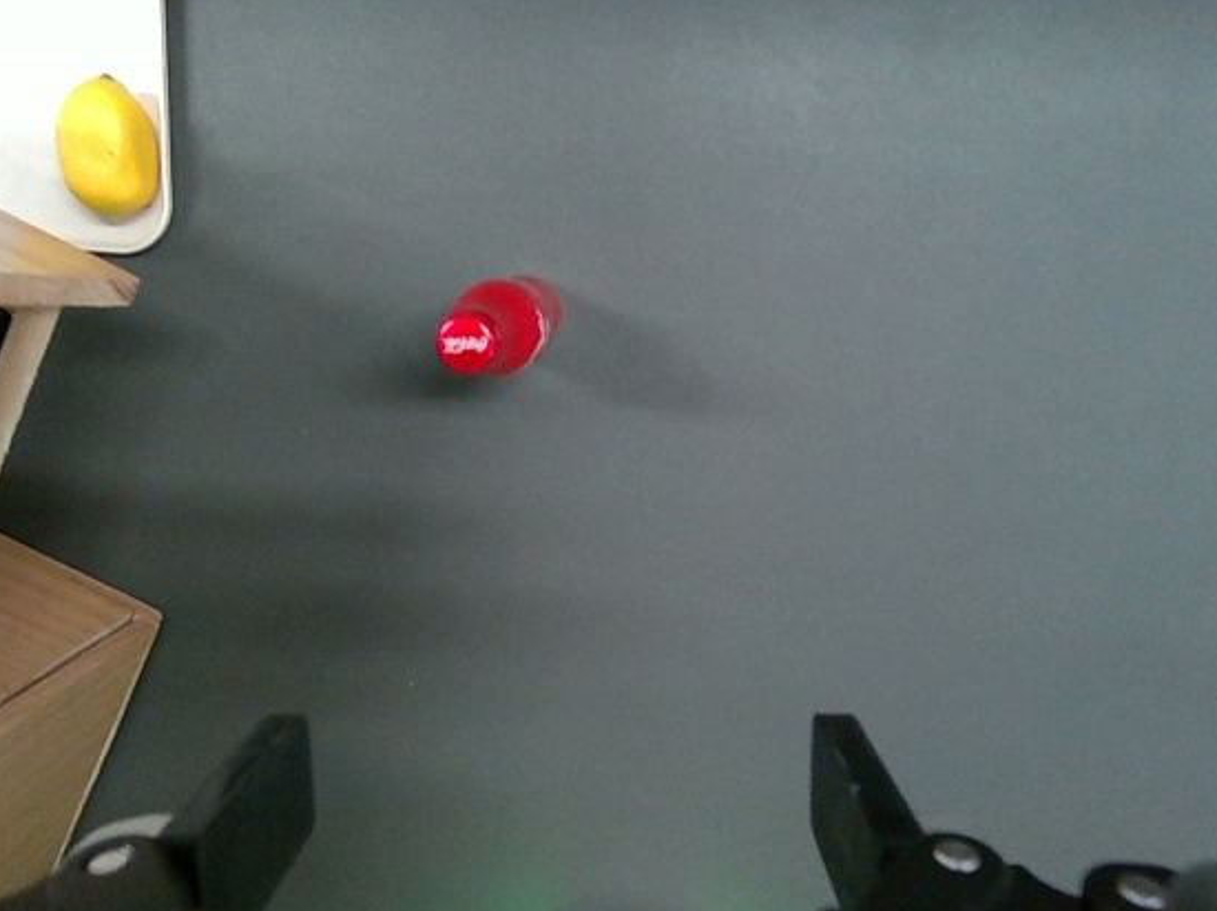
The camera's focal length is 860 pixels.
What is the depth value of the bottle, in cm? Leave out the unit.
41.0
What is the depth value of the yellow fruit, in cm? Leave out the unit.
51.2
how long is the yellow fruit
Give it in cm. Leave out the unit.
8.3
